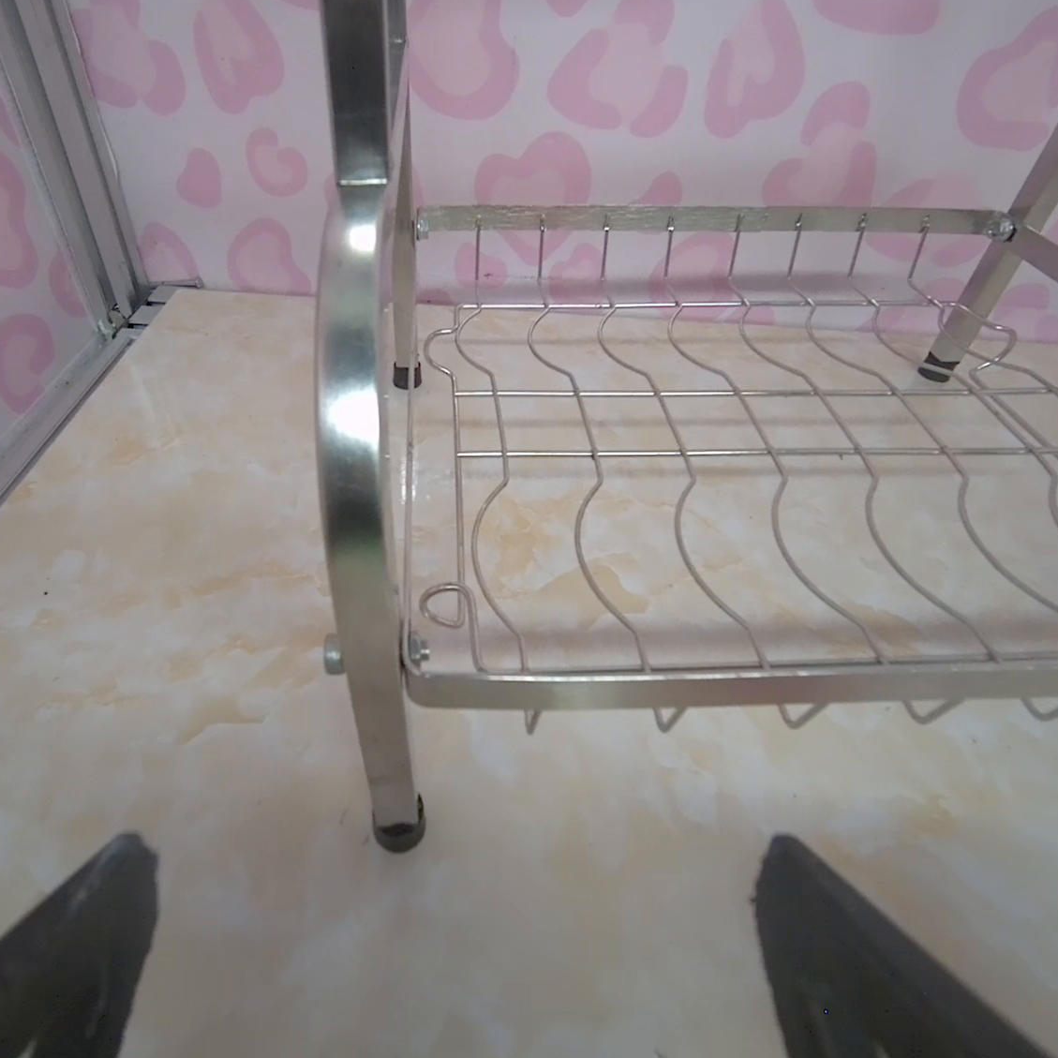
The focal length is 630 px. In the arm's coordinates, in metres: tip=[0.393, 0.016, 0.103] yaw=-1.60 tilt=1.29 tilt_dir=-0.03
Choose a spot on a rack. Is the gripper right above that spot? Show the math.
Rack: pixel (719, 432)
Going straight down, the gripper lands at: (431, 1028)
Error right in the picture ≈ 0.147 m
Error up in the picture ≈ 0.233 m
Picture right, in the arm's axes = (cos(yaw), sin(yaw)) = (cos(-1.60), sin(-1.60)) = (-0.029, -1.000)
Picture up, in the arm's axes = (-sin(yaw), cos(yaw)) = (1.000, -0.029)
Move = error right · picture right + error up · picture up = 0.147 · (-0.029, -1.000) + 0.233 · (1.000, -0.029) = (0.229, -0.154) m
New position = tip + move = (0.393, 0.016) + (0.229, -0.154) = (0.622, -0.138) m
Length of the move = √(0.229² + (-0.154)²) = 0.276 m
Lined up (within 0.02 m)? 0.276 ≥ 0.02, so no
